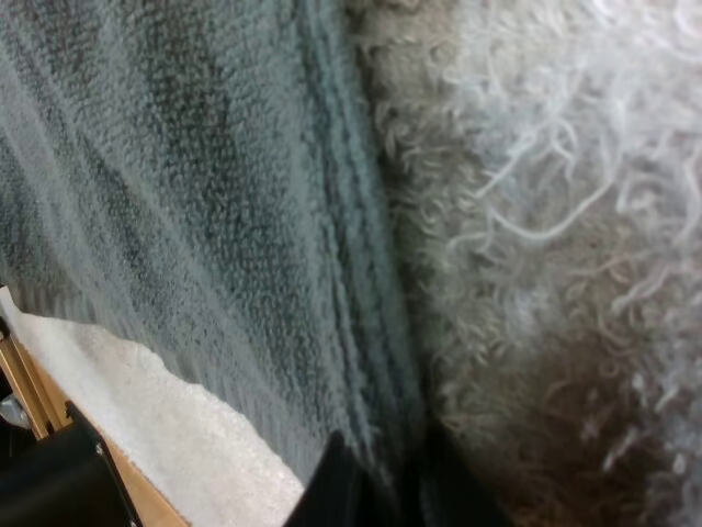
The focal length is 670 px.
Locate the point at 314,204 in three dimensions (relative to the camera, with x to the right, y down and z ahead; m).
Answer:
(-0.007, -0.011, 0.110)

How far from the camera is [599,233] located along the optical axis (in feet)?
0.27

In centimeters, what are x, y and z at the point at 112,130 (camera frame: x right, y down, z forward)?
(-5.9, -3.4, 16.1)

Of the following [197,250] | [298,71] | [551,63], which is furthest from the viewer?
[197,250]

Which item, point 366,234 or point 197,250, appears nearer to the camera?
point 366,234

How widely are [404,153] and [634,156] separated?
0.03 meters

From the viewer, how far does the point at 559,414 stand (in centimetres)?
9.7

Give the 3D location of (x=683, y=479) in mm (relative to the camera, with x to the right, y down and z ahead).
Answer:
(41, 26, 84)

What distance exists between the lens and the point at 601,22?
0.226ft

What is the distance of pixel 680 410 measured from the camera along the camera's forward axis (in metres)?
0.08

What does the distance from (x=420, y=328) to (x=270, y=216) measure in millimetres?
37

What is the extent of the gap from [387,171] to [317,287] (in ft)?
0.09

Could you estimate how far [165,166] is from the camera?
0.493 feet

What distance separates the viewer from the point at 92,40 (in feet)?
0.49

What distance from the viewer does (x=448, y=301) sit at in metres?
0.10

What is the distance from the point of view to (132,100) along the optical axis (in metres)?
0.15

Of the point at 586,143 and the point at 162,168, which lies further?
the point at 162,168

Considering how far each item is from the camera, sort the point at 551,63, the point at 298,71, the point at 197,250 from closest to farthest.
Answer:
the point at 551,63
the point at 298,71
the point at 197,250

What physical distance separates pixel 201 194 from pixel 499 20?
8.4 centimetres

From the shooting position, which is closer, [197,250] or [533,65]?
[533,65]

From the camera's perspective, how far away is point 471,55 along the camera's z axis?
3.30 inches

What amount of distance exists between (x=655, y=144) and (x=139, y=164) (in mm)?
120
